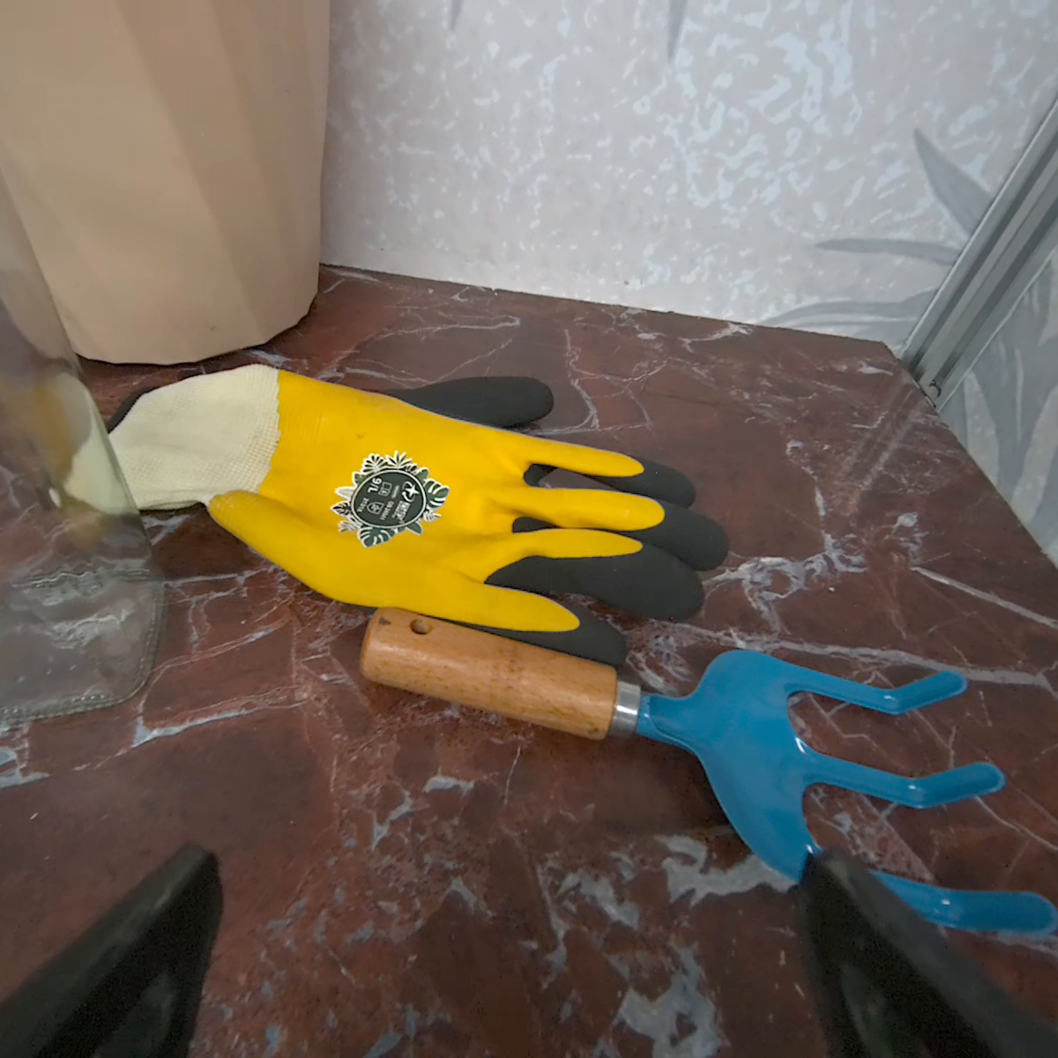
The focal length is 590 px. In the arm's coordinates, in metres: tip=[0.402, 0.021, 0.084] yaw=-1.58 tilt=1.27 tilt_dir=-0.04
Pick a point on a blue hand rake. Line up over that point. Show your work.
Blue hand rake: at (759, 731)
Going straight down, the gripper lands at: (477, 989)
Gap right in the image ~ 0.087 m
Gap up in the image ~ 0.065 m
Image right, in the arm's axes = (cos(yaw), sin(yaw)) = (cos(-1.58), sin(-1.58)) = (-0.009, -1.000)
Image up, in the arm's axes = (-sin(yaw), cos(yaw)) = (1.000, -0.009)
Move = gap right * image right + gap up * image up = 0.087 * (-0.009, -1.000) + 0.065 * (1.000, -0.009) = (0.064, -0.088) m
Target = tip + move = (0.402, 0.021) + (0.064, -0.088) = (0.466, -0.067) m
Distance to move = sqrt(0.064**2 + (-0.088)**2) = 0.109 m
Lined up before the move (within 0.02 m)? 0.109 >= 0.02, so no
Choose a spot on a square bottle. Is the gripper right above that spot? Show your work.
Square bottle: at (47, 596)
Going straight down, the gripper lands at: (477, 989)
Gap right in the image ~ -0.123 m
Gap up in the image ~ 0.070 m
Image right, in the arm's axes = (cos(yaw), sin(yaw)) = (cos(-1.58), sin(-1.58)) = (-0.009, -1.000)
Image up, in the arm's axes = (-sin(yaw), cos(yaw)) = (1.000, -0.009)
Move = gap right * image right + gap up * image up = -0.123 * (-0.009, -1.000) + 0.070 * (1.000, -0.009) = (0.071, 0.122) m
Target = tip + move = (0.402, 0.021) + (0.071, 0.122) = (0.473, 0.143) m
Distance to move = sqrt(0.071**2 + 0.122**2) = 0.141 m
Lined up (within 0.02 m)? 0.141 >= 0.02, so no
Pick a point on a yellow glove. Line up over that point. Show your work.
Yellow glove: at (413, 511)
Going straight down, the gripper lands at: (477, 989)
Gap right in the image ~ -0.032 m
Gap up in the image ~ 0.137 m
Image right, in the arm's axes = (cos(yaw), sin(yaw)) = (cos(-1.58), sin(-1.58)) = (-0.009, -1.000)
Image up, in the arm's axes = (-sin(yaw), cos(yaw)) = (1.000, -0.009)
Move = gap right * image right + gap up * image up = -0.032 * (-0.009, -1.000) + 0.137 * (1.000, -0.009) = (0.137, 0.031) m
Target = tip + move = (0.402, 0.021) + (0.137, 0.031) = (0.539, 0.052) m
Distance to move = sqrt(0.137**2 + 0.031**2) = 0.140 m
Lined up before the move (within 0.02 m)? 0.140 >= 0.02, so no
